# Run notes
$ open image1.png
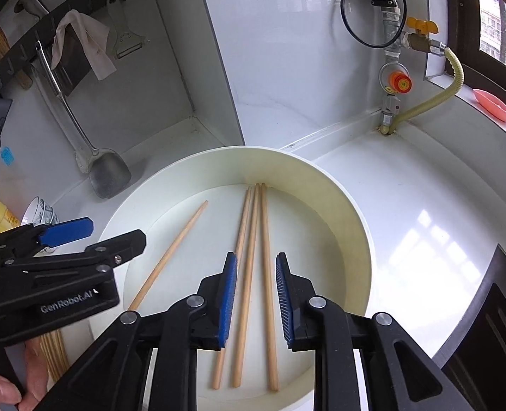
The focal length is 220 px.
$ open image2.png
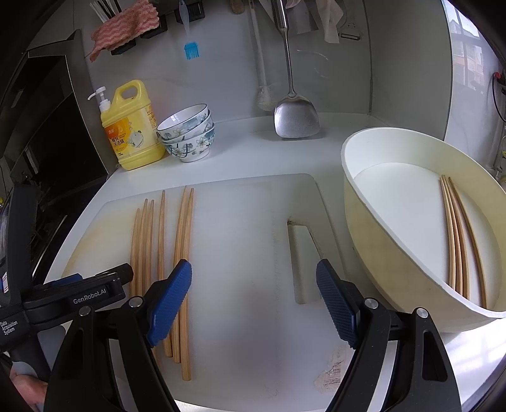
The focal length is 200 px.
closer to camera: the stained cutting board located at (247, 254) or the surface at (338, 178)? The stained cutting board located at (247, 254)
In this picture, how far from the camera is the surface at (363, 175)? 23.1 cm
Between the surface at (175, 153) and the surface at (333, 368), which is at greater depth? The surface at (175, 153)
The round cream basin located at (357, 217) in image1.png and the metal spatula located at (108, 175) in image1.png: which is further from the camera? The metal spatula
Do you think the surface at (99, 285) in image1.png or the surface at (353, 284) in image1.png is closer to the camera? The surface at (99, 285) in image1.png
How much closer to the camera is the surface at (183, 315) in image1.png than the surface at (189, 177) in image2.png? 27.4 cm
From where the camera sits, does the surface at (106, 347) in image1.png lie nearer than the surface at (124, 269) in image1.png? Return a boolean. True
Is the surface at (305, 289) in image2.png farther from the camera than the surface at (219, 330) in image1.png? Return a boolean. True
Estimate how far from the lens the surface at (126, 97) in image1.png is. 36.5 cm
